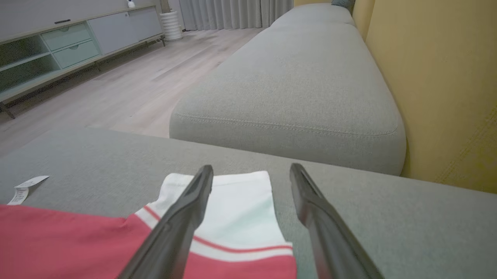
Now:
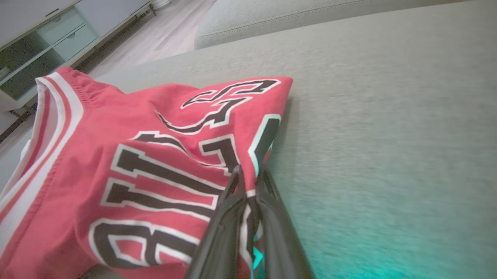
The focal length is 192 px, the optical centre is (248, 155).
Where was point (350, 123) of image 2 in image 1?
out of view
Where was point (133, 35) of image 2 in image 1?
[137, 59]
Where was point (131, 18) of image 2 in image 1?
[140, 43]
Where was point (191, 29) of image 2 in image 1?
[191, 70]
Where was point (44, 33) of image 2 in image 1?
[46, 39]
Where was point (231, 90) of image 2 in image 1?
out of view
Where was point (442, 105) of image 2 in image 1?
out of view
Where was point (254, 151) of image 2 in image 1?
out of view
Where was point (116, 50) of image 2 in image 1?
[116, 69]
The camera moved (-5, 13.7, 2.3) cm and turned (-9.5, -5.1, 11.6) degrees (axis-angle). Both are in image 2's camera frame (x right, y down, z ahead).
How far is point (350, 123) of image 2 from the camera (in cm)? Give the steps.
Same point in image 1: out of view, so can't triangulate
Depth ≈ 11.2 cm
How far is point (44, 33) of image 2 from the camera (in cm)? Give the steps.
Same point in image 1: (46, 39)
Lens distortion: too large to triangulate
Depth ≈ 144.6 cm
